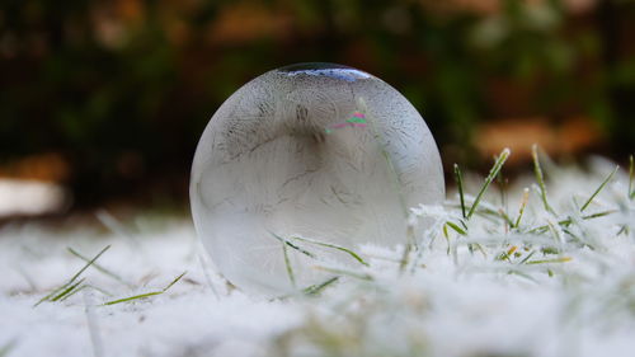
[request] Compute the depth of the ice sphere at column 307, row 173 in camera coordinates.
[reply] Somewhere near 27.2 centimetres.
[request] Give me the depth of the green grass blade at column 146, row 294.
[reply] Close to 27.9 centimetres.
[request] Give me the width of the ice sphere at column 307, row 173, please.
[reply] About 7.4 centimetres across.
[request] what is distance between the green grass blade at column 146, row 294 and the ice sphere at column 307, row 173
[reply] ~6.0 centimetres
